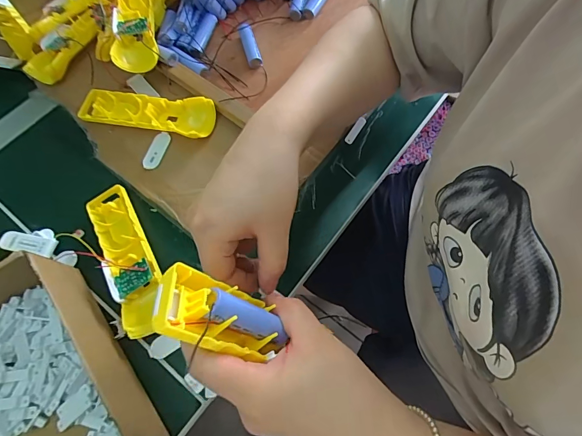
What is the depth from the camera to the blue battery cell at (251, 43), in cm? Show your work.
Edge pixels: (242, 23), (257, 68)
Actual span across the line of sight ~ 6.2 cm
Span in the image = sqrt((257 - 242)**2 + (68 - 23)**2) = 47 px
Focal length ~ 360 px
Depth = focal length * actual span / span in the image = 360 * 6.2 / 47 = 47.5 cm
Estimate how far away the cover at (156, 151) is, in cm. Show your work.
Edge pixels: (166, 132), (146, 169)
Actual span across the line of sight ~ 5.0 cm
Span in the image = sqrt((166 - 146)**2 + (169 - 132)**2) = 42 px
Depth = focal length * actual span / span in the image = 360 * 5.0 / 42 = 42.9 cm
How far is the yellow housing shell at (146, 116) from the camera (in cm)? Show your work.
Edge pixels: (79, 108), (216, 119)
Actual span across the line of sight ~ 16.3 cm
Span in the image = sqrt((216 - 79)**2 + (119 - 108)**2) = 137 px
Depth = focal length * actual span / span in the image = 360 * 16.3 / 137 = 42.8 cm
